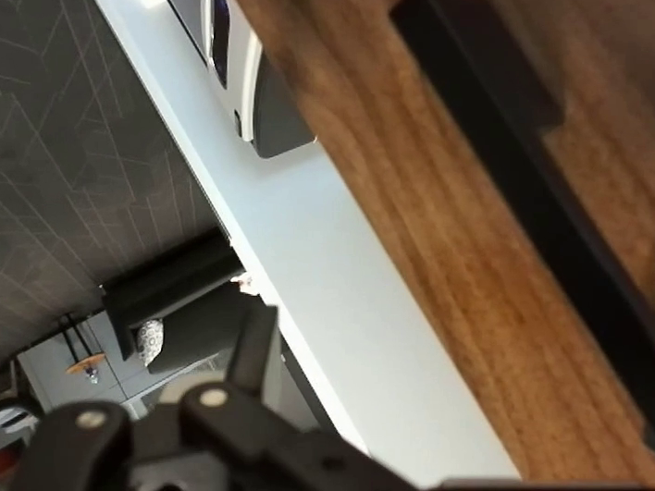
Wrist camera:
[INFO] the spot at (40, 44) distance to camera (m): 2.6
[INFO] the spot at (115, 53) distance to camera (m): 2.9
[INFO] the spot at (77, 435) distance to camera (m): 0.1
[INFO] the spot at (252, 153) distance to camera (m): 1.0
